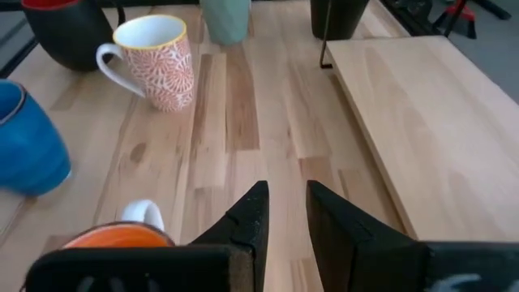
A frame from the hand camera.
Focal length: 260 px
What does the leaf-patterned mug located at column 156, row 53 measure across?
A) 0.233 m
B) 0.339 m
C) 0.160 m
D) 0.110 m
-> D)
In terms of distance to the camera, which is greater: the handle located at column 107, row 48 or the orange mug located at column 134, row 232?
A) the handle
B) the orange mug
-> A)
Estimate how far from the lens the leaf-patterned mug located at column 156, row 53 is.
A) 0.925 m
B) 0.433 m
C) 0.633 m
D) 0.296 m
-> D)
